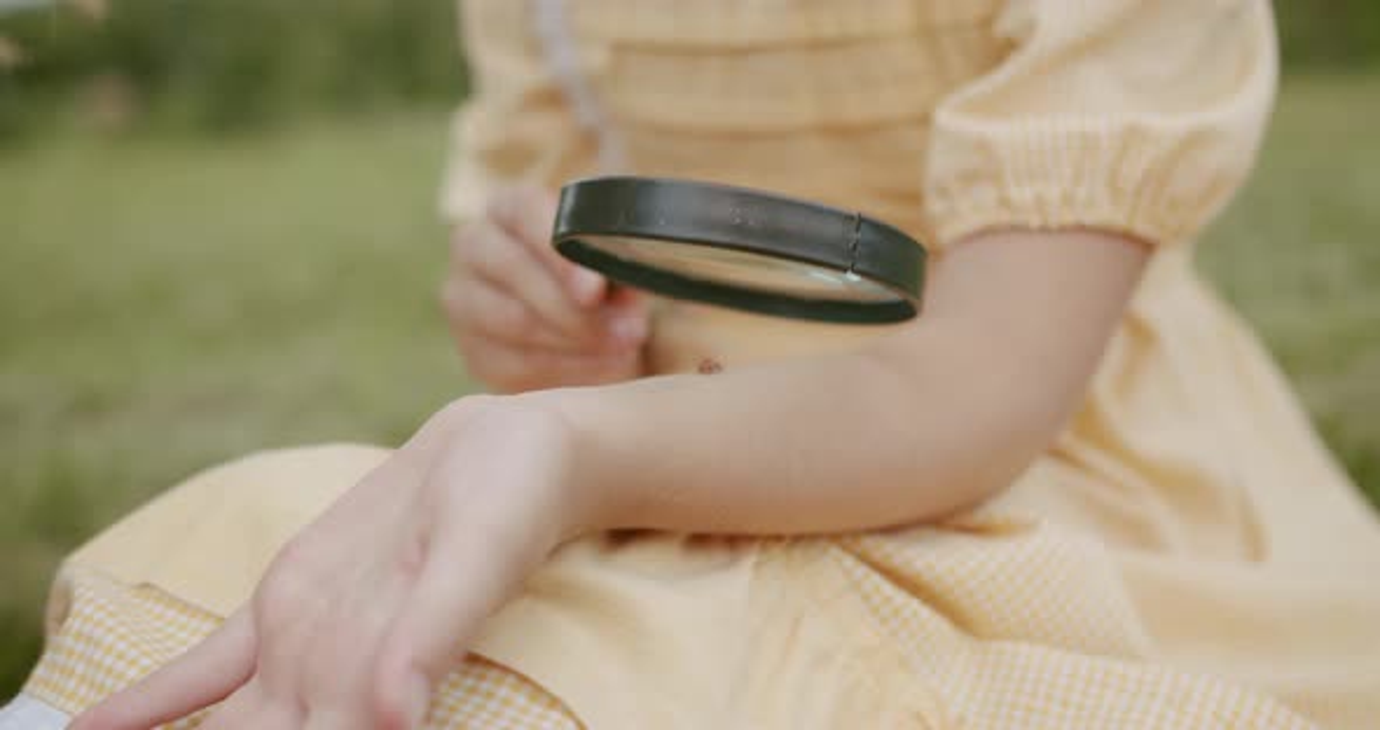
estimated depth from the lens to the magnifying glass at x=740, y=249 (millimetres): 525
